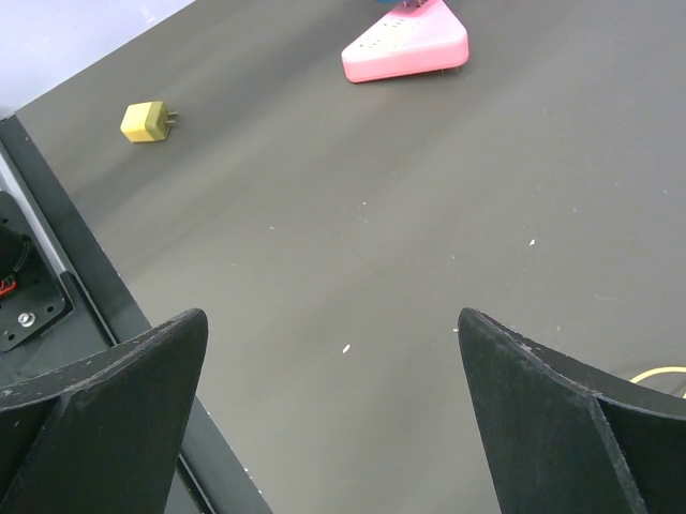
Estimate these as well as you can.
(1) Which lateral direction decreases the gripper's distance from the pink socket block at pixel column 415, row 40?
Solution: Right.
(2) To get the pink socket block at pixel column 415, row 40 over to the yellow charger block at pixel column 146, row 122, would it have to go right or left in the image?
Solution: Left.
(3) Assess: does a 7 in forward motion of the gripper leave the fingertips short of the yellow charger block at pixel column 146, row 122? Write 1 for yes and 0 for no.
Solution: 1
